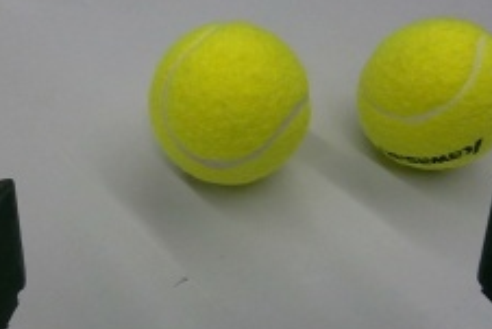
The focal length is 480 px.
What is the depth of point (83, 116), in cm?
23.7
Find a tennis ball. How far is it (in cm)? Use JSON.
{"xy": [229, 88], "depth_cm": 16.6}
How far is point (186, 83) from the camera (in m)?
0.17
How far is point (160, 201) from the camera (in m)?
0.20
